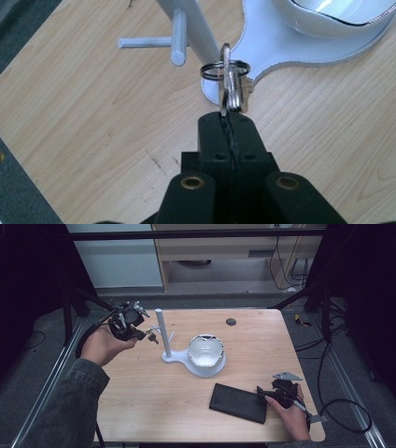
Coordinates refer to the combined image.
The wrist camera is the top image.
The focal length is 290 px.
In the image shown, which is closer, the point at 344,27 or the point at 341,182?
the point at 344,27

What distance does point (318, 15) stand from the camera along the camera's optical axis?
9.90 inches

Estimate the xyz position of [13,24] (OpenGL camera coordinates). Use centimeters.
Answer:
(-80.6, 38.2, -125.7)

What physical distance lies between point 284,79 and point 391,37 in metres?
0.12

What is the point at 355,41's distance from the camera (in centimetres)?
31.2

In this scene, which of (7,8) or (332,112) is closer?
(332,112)

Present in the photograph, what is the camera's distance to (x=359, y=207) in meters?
0.30

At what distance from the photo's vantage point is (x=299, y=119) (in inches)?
12.79

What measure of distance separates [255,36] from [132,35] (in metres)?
0.17

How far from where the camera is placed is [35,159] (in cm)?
40.3

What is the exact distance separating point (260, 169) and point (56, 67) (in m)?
0.41

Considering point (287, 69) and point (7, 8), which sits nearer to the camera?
point (287, 69)

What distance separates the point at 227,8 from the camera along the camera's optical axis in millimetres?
368

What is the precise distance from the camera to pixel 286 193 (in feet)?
0.23

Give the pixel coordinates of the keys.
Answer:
(231, 83)

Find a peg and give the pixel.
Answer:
(177, 36)

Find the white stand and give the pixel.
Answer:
[177,0]

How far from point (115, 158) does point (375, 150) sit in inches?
11.86

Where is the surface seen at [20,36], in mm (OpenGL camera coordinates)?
(-765, 325, -1239)

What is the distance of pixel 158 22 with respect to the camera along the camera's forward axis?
389mm
